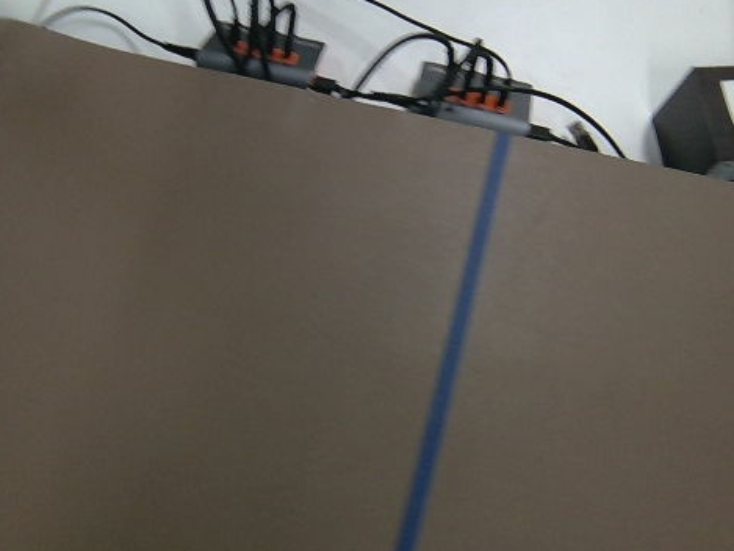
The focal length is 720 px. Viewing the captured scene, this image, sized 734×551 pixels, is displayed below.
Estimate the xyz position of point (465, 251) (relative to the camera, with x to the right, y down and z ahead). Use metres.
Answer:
(0.060, -0.015, 0.441)

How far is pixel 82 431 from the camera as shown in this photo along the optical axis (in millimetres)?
388

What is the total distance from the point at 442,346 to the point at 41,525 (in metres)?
0.233

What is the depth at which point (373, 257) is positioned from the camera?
1.434ft

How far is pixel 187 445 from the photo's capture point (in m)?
0.388

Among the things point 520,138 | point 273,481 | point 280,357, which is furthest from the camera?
point 520,138

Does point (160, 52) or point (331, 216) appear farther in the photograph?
point (160, 52)

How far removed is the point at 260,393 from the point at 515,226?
0.608 feet

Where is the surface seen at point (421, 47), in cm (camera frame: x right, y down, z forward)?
(4.6, -19.2, 60.4)

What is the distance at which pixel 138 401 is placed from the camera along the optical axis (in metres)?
0.395

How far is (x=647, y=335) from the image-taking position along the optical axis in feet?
1.401

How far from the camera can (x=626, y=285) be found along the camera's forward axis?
0.438 meters

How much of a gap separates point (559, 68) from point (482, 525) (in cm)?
37.8

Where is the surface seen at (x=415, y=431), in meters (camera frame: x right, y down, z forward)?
(0.026, 0.085, 0.398)

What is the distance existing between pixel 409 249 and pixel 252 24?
0.721 ft

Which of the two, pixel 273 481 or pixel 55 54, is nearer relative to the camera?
pixel 273 481

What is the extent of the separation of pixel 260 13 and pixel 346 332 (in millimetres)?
304

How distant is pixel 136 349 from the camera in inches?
16.01

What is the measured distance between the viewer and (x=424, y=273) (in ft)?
1.426

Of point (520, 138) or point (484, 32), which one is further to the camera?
point (484, 32)

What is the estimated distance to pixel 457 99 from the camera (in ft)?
1.780

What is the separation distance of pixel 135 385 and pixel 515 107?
0.339 meters

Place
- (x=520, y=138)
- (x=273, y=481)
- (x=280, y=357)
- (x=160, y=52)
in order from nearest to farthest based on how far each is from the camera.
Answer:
(x=273, y=481) < (x=280, y=357) < (x=520, y=138) < (x=160, y=52)
